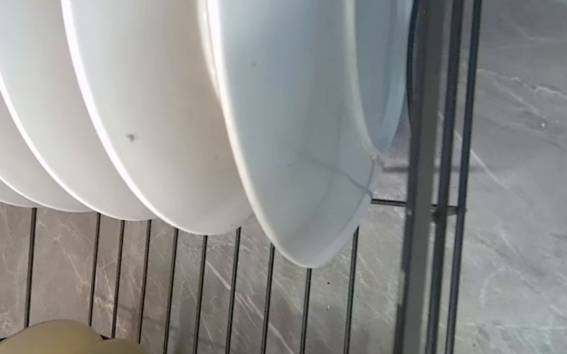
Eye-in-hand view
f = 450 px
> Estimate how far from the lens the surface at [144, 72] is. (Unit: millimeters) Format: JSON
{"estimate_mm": 124}
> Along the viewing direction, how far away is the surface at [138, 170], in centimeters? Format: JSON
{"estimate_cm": 13.6}
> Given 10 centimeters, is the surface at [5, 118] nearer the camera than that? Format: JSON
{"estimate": false}
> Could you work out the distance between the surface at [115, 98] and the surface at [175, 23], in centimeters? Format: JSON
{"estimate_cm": 2.6}
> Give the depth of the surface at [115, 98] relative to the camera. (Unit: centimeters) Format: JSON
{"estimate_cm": 12.6}
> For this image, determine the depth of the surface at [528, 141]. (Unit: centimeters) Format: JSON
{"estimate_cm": 21.3}
